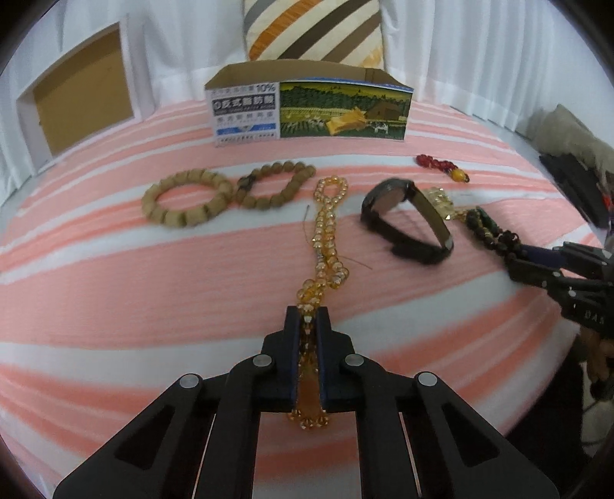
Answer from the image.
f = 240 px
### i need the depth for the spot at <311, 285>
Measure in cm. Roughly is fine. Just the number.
14

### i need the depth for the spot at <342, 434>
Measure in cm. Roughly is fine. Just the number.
9

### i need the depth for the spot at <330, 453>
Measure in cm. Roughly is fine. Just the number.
8

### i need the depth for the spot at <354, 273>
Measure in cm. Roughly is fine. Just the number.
15

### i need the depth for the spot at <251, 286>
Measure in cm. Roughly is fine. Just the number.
14

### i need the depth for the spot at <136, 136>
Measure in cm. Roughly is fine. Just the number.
34

